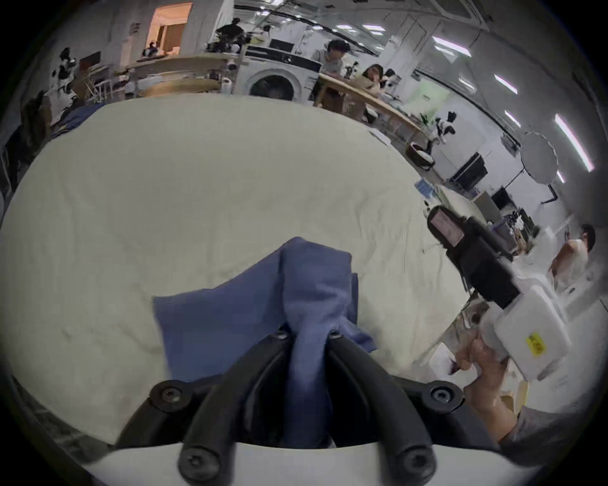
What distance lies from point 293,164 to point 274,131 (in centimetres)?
18.2

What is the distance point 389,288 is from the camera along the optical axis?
0.321 m

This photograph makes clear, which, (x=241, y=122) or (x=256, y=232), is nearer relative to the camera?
(x=256, y=232)

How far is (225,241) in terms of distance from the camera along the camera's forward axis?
247 mm

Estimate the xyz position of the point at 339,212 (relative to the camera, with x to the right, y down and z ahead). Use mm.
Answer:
(76, -66, 375)

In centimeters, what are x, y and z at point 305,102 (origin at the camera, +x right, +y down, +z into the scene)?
(1.1, -114.7, 118.2)

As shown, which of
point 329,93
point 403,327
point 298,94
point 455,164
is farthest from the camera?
point 455,164

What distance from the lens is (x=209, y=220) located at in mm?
255

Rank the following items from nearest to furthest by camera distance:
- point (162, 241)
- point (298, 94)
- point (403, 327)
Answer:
1. point (162, 241)
2. point (403, 327)
3. point (298, 94)

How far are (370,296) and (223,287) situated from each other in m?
0.238

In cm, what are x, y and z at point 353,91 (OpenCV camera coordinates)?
(41.9, -130.5, 114.9)

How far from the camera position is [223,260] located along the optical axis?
0.232 meters

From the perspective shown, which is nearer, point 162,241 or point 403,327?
point 162,241

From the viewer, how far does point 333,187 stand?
419mm

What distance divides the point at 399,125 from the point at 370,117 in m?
0.879

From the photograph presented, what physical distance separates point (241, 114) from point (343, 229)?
533 mm

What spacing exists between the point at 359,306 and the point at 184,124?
2.062ft

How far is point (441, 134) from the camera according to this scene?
2.480 m

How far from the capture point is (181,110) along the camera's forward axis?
1.354 ft

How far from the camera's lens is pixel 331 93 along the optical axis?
1648mm

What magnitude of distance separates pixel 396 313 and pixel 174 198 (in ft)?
1.465

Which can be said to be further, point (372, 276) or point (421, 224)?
point (421, 224)

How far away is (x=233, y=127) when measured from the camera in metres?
0.429
